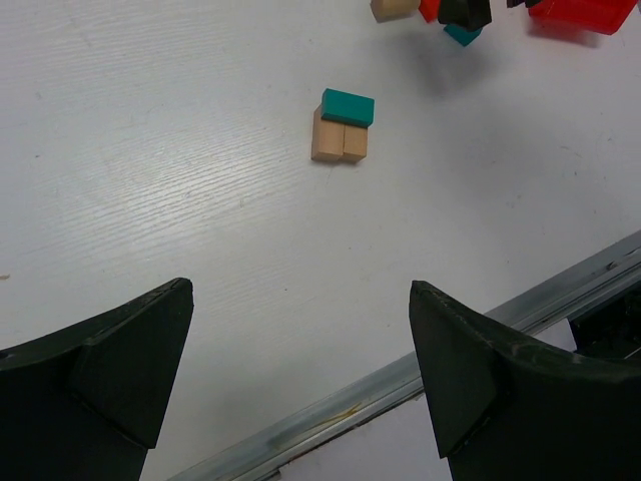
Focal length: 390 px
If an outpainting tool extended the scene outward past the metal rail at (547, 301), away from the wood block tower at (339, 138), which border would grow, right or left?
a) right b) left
a) right
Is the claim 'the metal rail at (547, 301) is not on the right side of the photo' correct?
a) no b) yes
a) no
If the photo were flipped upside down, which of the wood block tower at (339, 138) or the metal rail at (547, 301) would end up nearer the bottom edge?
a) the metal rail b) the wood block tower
b) the wood block tower
